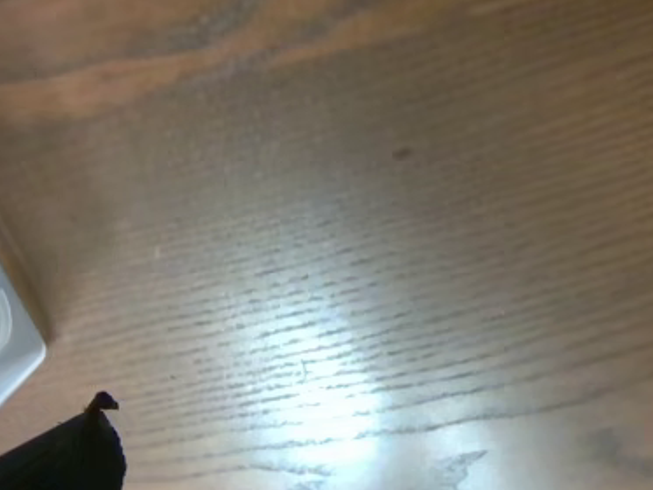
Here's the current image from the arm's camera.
Estimate how far from the lens the point at (548, 238) is. (in centimetres) 21
The point at (319, 413) or the point at (49, 483), which one's closer? point at (49, 483)
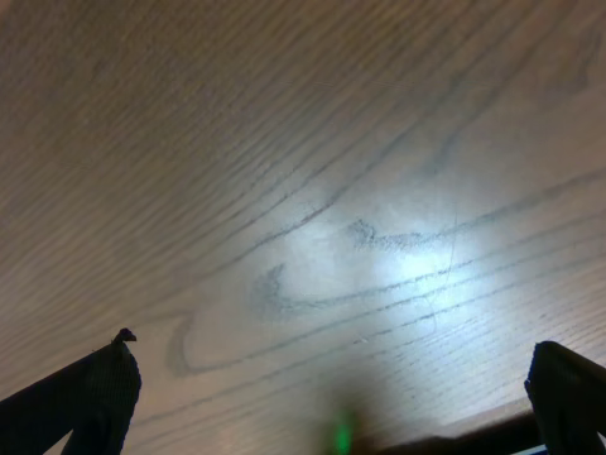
Estimate how far from the lens the point at (53, 257) is. (in centimetres) 26
The point at (313, 427) or the point at (534, 278), which one's closer? point at (534, 278)
